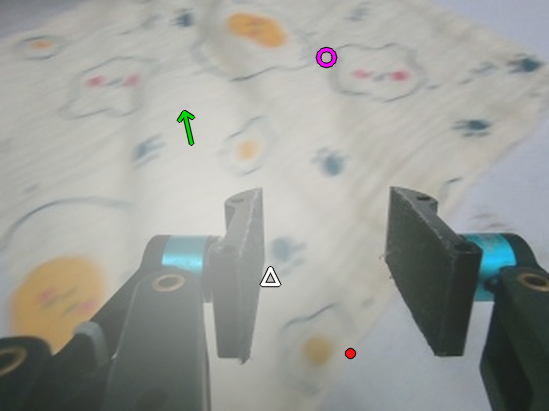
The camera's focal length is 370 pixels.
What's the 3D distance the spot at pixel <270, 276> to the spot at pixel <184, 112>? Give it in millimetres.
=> 107 millimetres
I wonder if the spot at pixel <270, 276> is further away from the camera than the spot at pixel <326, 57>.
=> nope
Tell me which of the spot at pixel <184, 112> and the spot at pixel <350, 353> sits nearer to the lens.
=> the spot at pixel <350, 353>
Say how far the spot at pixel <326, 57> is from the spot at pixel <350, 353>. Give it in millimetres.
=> 169 millimetres
